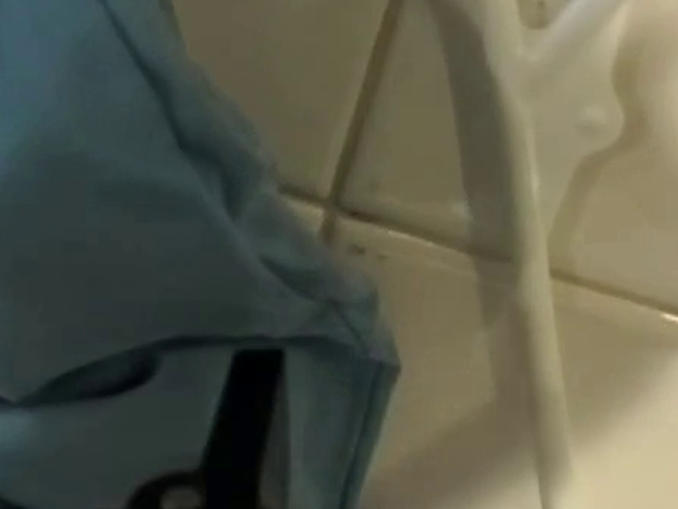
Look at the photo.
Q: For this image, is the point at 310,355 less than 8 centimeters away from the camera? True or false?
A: false
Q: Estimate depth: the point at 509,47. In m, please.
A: 0.197 meters, roughly.
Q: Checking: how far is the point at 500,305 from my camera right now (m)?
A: Looks like 0.214 meters.
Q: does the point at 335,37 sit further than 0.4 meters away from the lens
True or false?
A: false
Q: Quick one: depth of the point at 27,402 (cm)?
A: Approximately 17.7 centimeters.
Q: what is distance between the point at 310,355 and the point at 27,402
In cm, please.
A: Approximately 4.6 centimeters.
